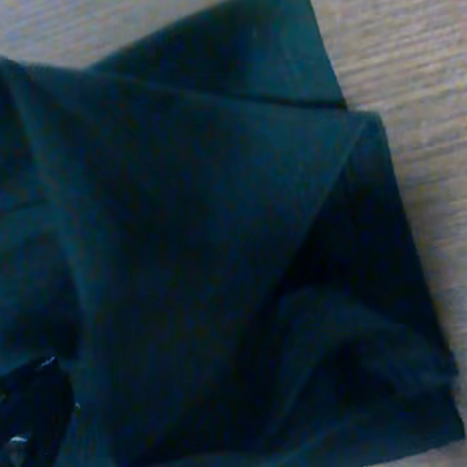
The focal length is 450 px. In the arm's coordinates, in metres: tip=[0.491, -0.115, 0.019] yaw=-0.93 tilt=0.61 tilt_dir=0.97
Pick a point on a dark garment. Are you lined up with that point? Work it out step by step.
Dark garment: pixel (127, 216)
Where the gripper would land, going straight down: (288, 362)
Error right in the picture ≈ -0.049 m
Error up in the picture ≈ 0.040 m
Picture right, in the arm's axes = (cos(yaw), sin(yaw)) = (cos(-0.93), sin(-0.93)) = (0.598, -0.802)
Picture up, in the arm's axes = (-sin(yaw), cos(yaw)) = (0.802, 0.598)
Move = error right × picture right + error up × picture up = -0.049 × (0.598, -0.802) + 0.040 × (0.802, 0.598) = (0.003, 0.063) m
Goal = tip + move = (0.491, -0.115) + (0.003, 0.063) = (0.494, -0.052) m
Distance to move = √(0.003² + 0.063²) = 0.063 m
Lined up (within 0.02 m)? 0.063 ≥ 0.02, so no
